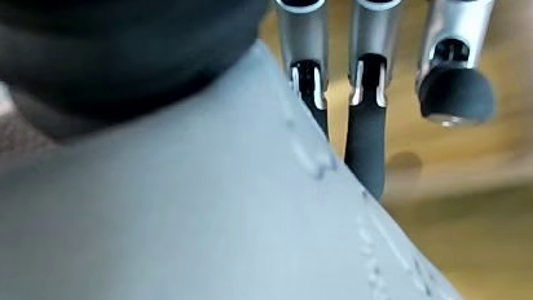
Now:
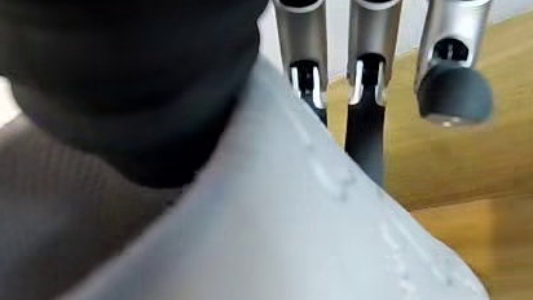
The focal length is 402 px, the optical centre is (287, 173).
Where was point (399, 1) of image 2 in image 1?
on the gripper
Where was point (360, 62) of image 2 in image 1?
on the gripper
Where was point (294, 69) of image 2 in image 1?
on the gripper
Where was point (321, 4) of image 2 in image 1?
on the gripper
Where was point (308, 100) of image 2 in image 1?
on the gripper
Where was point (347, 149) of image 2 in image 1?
on the gripper
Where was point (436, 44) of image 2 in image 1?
on the gripper
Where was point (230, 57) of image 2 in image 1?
on the gripper
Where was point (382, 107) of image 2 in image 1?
on the gripper
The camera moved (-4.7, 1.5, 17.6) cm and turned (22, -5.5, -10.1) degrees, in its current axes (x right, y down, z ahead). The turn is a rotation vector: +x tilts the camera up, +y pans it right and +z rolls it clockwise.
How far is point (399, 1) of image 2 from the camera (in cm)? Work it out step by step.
Same point in image 1: it moves with the camera, so can't triangulate
Depth by eye: about 12.6 cm
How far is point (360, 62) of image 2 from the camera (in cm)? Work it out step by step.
Same point in image 1: it moves with the camera, so can't triangulate
Depth by eye: about 14.4 cm
